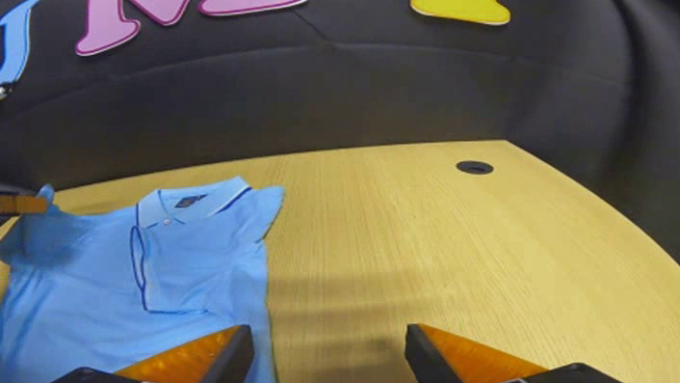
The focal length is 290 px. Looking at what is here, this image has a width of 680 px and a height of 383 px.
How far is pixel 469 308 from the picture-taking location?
18.1 centimetres

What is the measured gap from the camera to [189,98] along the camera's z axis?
16.87 inches

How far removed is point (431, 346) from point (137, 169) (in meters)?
0.655

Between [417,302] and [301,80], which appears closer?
[417,302]

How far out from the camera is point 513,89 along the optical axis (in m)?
0.456

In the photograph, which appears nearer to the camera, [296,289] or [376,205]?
[296,289]

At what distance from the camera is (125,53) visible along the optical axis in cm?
31.5

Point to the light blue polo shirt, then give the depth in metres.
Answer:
[131,280], 0.221 metres

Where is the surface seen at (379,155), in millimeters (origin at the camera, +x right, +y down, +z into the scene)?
(66, -69, 488)

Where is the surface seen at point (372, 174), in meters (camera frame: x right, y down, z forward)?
(0.046, -0.029, 0.417)

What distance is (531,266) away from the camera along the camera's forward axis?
209 millimetres

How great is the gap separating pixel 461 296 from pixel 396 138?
402 mm

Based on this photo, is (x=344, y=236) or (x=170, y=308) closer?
(x=170, y=308)

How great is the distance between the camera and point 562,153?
1.575 ft

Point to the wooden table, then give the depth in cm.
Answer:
(526, 280), 19.5 cm

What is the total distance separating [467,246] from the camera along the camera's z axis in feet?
0.814

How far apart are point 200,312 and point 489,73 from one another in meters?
0.584

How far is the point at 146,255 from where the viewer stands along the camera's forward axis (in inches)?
9.80

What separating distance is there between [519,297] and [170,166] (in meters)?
0.627
